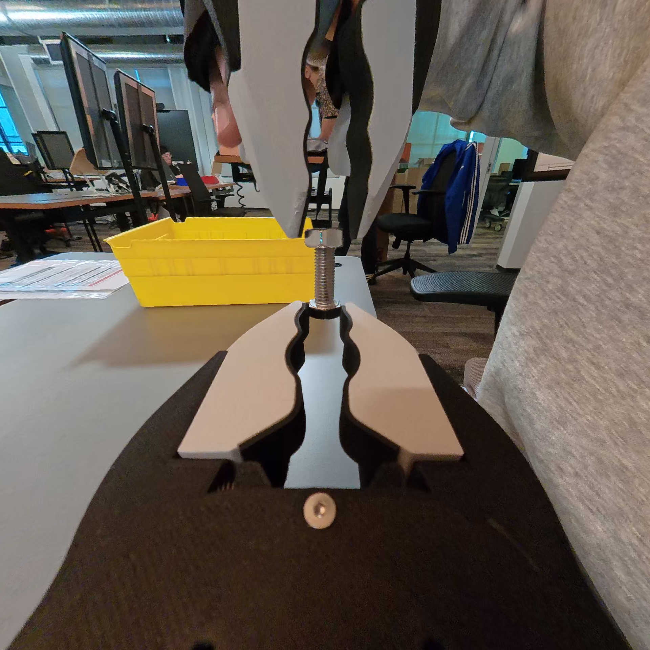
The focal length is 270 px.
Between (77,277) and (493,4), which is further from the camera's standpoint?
(77,277)

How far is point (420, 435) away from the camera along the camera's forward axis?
0.220 feet

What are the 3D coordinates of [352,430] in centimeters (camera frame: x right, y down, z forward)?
(0.7, 2.7, 7.1)

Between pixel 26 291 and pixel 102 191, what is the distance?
2766 mm

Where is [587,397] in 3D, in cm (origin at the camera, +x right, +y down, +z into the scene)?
(15.6, 4.3, 16.2)

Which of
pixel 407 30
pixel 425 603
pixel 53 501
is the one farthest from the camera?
pixel 53 501

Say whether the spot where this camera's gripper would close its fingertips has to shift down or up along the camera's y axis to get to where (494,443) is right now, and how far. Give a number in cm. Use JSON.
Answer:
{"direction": "down", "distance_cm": 3.8}

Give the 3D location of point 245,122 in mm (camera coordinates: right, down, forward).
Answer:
(-28, -71, 95)

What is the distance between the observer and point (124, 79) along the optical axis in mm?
1027

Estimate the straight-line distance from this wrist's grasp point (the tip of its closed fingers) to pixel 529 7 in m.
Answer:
0.301

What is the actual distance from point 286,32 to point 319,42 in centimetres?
6.0

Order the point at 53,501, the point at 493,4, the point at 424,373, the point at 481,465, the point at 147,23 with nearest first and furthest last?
the point at 481,465 → the point at 424,373 → the point at 53,501 → the point at 493,4 → the point at 147,23

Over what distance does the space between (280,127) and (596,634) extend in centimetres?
14.0

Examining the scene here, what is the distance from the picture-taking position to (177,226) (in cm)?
54.1

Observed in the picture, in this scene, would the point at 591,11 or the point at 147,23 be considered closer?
the point at 591,11

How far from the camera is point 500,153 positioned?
4.642 m

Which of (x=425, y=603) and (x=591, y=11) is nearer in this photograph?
(x=425, y=603)

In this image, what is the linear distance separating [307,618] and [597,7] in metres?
0.361

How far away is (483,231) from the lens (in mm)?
4777

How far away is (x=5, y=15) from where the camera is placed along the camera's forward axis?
376.3 centimetres

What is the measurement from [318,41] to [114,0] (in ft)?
19.524

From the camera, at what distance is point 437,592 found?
4.1 cm

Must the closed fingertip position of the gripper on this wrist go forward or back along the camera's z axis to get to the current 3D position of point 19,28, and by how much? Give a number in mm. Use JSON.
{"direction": "forward", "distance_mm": 3791}

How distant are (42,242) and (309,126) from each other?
12.037 ft

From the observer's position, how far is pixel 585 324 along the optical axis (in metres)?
0.175

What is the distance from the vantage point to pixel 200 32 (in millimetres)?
104

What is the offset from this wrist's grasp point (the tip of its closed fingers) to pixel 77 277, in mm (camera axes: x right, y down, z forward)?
(-489, -86, 396)
